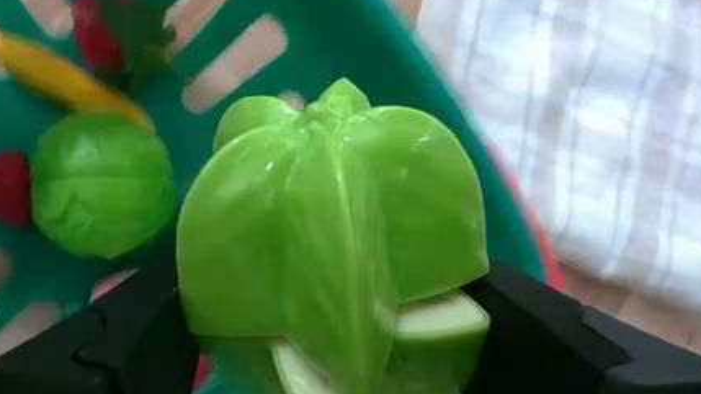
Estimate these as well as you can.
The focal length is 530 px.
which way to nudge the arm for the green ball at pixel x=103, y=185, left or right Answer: left
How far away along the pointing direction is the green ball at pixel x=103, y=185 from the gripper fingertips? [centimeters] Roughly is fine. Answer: around 7 cm
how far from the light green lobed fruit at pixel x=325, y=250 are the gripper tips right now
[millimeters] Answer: around 36 mm
